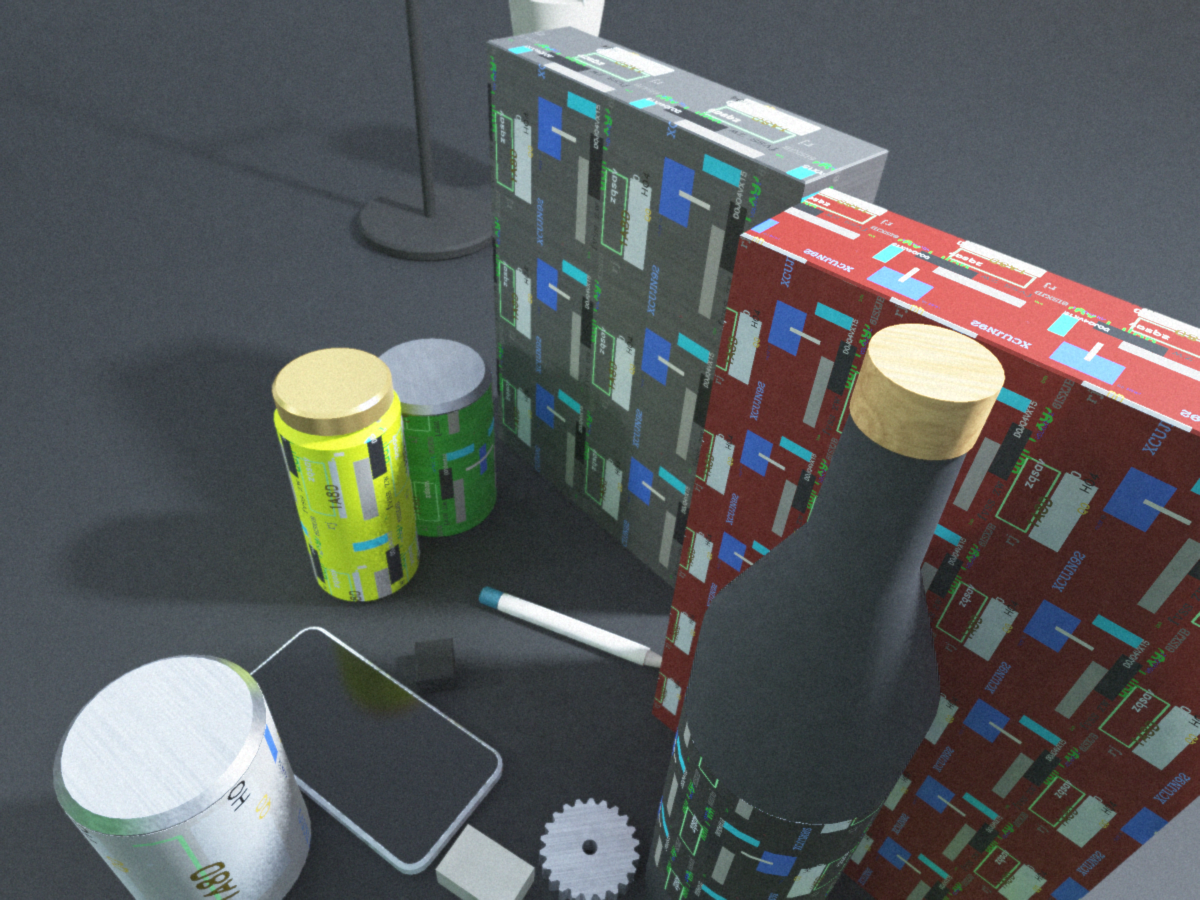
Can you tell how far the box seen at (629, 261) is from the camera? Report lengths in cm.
42.0
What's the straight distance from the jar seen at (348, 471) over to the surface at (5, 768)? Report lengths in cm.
22.2
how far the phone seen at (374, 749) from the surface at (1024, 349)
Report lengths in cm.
35.1
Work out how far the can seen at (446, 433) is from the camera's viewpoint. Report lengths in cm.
47.9
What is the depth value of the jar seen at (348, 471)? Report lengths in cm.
42.3
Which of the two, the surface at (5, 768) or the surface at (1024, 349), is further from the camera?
surface at (5, 768)
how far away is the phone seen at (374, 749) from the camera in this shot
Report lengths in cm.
42.0
